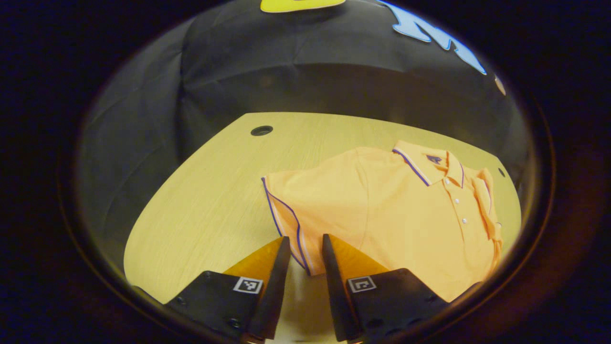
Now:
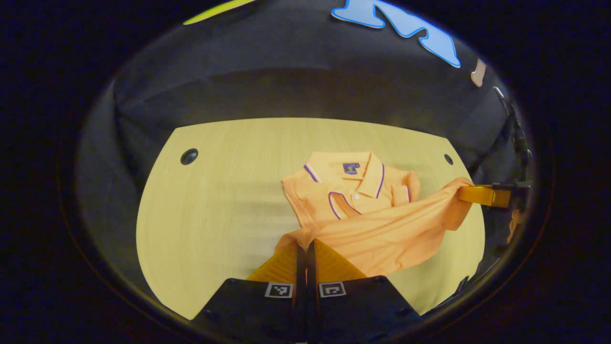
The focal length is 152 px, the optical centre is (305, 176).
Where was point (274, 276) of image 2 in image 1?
on the gripper
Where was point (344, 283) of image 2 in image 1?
on the gripper
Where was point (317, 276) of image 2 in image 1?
on the gripper
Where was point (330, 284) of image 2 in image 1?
on the gripper
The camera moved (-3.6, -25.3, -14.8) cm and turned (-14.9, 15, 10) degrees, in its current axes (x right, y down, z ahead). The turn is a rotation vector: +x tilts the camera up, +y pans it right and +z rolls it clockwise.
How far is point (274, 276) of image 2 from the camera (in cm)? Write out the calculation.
Match in image 1: it moves with the camera, so can't triangulate
Estimated depth ≈ 8.1 cm
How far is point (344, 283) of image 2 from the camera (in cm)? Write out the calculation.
Match in image 1: it moves with the camera, so can't triangulate
Estimated depth ≈ 6.6 cm
